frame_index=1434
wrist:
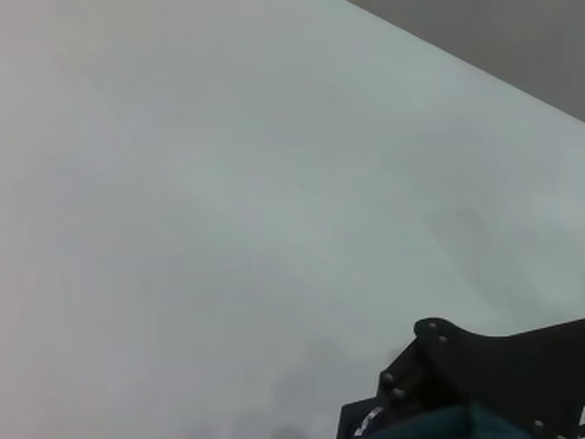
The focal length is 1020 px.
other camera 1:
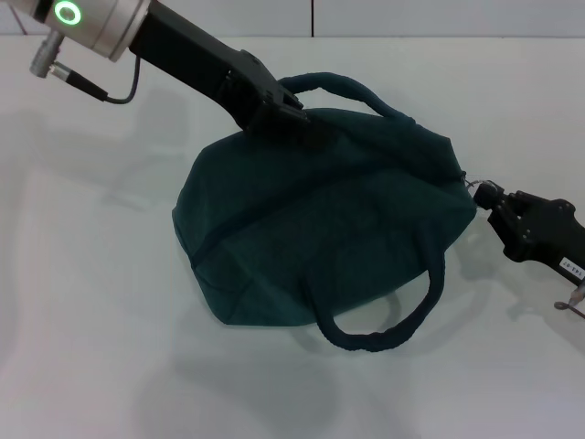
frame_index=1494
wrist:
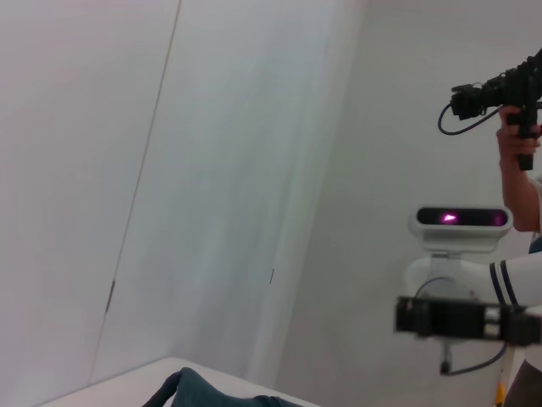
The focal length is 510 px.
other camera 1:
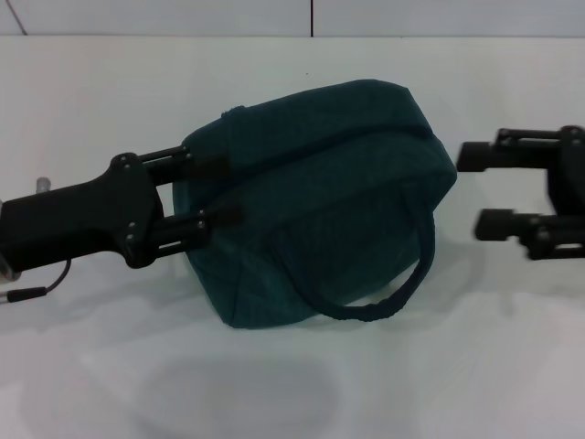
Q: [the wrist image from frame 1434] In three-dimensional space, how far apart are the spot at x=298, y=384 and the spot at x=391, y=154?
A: I get 21.1 centimetres.
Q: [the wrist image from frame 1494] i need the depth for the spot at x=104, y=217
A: The spot at x=104, y=217 sits about 61.8 centimetres away.
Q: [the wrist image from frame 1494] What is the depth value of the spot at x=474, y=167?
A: Depth: 141.9 centimetres.
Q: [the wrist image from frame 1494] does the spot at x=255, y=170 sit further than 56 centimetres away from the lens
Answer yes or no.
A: Yes.
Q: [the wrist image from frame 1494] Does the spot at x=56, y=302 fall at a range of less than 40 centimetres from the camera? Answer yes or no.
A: No.
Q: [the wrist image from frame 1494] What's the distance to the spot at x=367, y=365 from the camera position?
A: Roughly 147.2 centimetres.
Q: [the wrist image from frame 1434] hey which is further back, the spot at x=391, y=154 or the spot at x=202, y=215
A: The spot at x=391, y=154 is further away.
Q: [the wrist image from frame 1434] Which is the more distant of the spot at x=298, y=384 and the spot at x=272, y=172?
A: The spot at x=272, y=172.
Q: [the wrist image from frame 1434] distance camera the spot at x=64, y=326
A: It's about 45.6 centimetres away.
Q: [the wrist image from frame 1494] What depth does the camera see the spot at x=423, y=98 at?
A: Around 145.4 centimetres.
